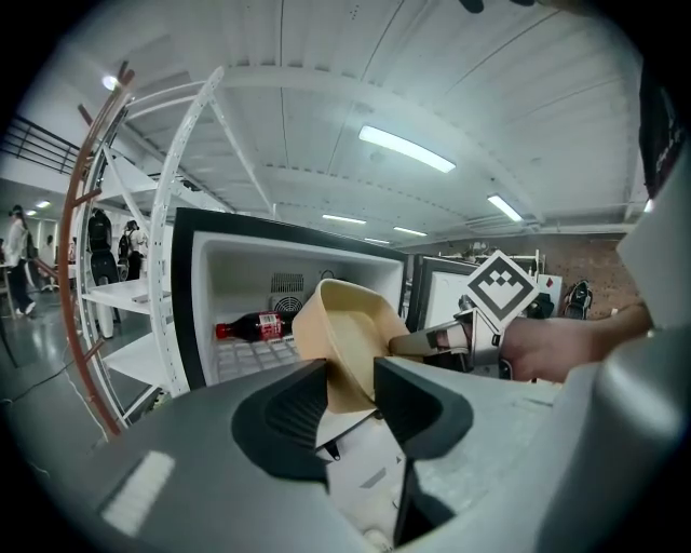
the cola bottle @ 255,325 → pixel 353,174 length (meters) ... 3.16
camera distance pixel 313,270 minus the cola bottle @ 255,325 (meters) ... 0.16
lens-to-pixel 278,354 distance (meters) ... 0.29
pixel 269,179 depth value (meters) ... 2.89
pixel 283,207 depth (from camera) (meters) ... 4.31
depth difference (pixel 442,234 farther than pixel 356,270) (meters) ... 4.20
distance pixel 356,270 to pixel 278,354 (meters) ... 0.30
